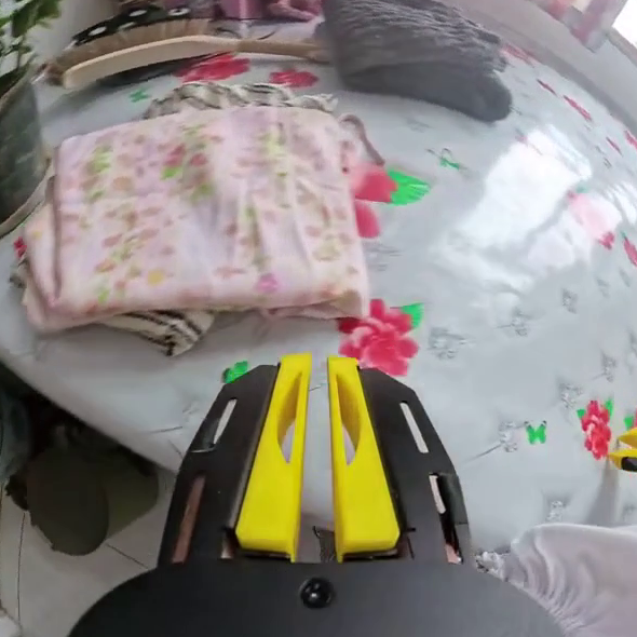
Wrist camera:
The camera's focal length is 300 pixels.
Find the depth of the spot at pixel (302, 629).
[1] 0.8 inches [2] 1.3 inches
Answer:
2
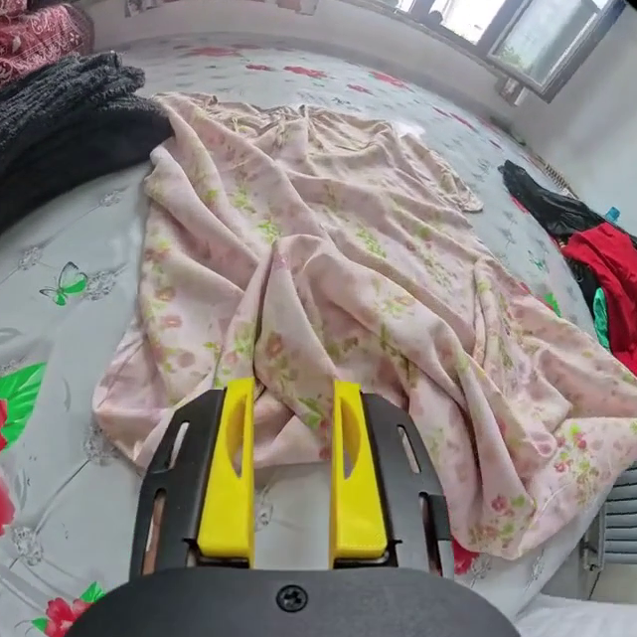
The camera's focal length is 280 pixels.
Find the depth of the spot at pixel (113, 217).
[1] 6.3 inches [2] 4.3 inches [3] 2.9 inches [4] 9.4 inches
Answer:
4
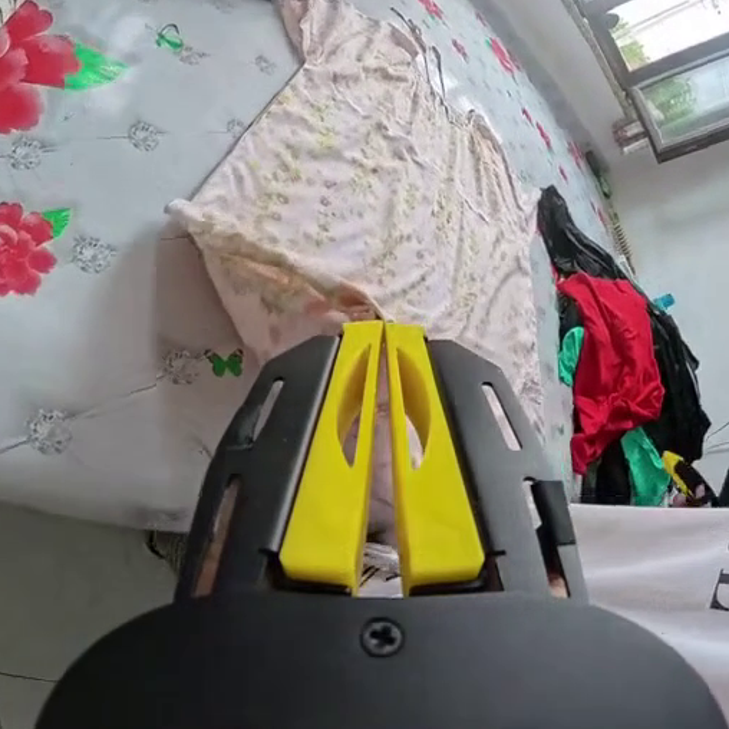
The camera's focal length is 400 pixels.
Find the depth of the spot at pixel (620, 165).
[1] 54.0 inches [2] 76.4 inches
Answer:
2
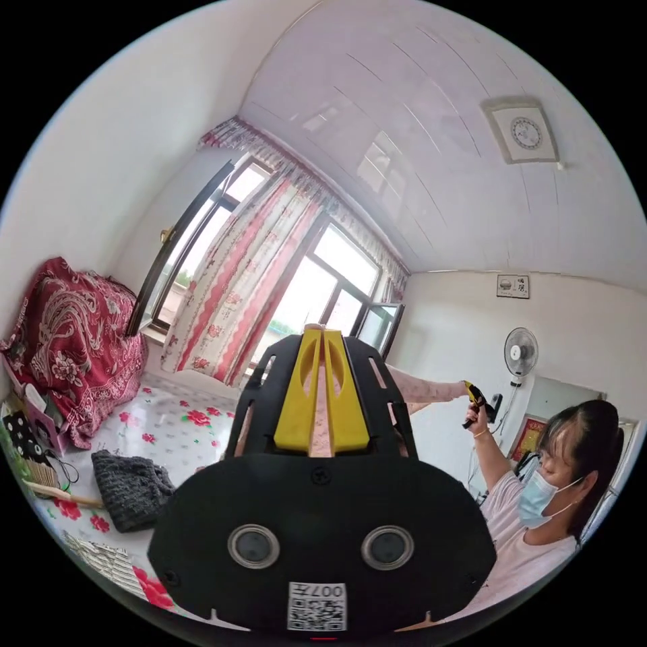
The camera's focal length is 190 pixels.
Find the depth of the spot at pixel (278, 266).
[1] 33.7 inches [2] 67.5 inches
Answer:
2
